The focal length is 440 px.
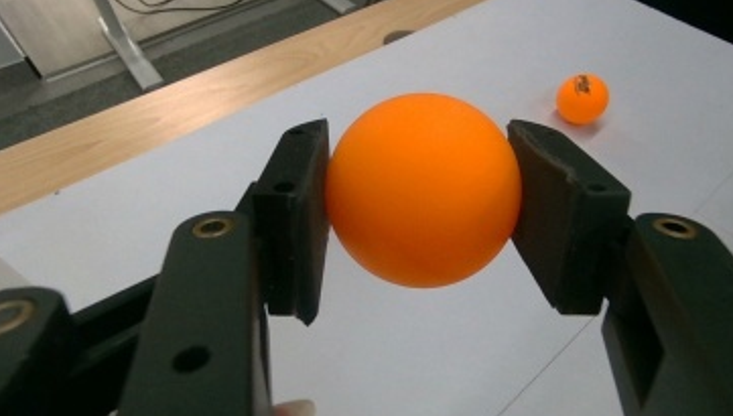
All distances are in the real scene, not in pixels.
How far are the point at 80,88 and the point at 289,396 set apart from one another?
5.343ft

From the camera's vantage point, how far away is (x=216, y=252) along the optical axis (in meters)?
0.072

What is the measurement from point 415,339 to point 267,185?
19.4 centimetres

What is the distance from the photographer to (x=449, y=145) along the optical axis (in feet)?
0.299

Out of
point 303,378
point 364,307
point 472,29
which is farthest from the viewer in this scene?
point 472,29

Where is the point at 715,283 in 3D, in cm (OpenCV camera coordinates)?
(5.1, 1.1, 6.2)

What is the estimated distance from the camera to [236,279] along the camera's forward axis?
0.066m

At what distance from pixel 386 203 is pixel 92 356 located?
0.056m

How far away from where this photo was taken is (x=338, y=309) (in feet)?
0.874

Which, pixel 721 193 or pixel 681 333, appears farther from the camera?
pixel 721 193

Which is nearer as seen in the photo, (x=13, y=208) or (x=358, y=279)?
(x=358, y=279)

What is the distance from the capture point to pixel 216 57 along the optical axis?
63.23 inches

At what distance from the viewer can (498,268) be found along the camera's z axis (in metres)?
0.282

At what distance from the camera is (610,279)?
82 millimetres

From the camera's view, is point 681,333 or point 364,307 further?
point 364,307

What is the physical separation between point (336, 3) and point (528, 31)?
1521mm

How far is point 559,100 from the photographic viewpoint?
0.353m

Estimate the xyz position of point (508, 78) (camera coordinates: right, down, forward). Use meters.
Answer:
(0.134, -0.122, 0.404)

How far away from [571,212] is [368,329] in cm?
19.5

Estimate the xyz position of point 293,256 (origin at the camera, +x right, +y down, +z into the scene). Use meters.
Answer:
(-0.014, 0.009, 0.083)

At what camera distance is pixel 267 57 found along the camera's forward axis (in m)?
0.465

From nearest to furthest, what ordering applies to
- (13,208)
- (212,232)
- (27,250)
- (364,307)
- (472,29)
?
(212,232) < (364,307) < (27,250) < (13,208) < (472,29)

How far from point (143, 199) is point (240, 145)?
0.081m
